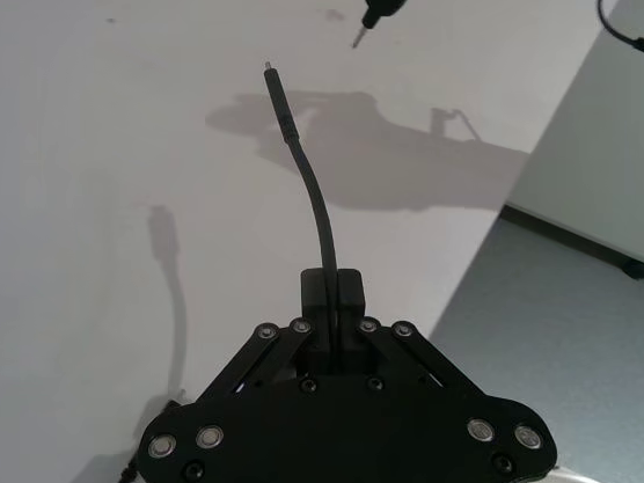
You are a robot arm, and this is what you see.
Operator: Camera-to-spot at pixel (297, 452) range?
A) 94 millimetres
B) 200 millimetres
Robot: A) 94 millimetres
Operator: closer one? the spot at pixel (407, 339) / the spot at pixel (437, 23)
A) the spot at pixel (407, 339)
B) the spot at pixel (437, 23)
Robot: A) the spot at pixel (407, 339)
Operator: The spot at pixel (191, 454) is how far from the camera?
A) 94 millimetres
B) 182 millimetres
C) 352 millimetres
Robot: A) 94 millimetres
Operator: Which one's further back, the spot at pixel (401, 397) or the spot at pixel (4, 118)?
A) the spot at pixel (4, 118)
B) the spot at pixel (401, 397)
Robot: A) the spot at pixel (4, 118)
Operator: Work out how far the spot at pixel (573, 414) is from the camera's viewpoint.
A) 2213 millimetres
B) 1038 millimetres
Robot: B) 1038 millimetres
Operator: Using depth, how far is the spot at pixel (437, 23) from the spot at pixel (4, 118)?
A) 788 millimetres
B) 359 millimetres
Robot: B) 359 millimetres
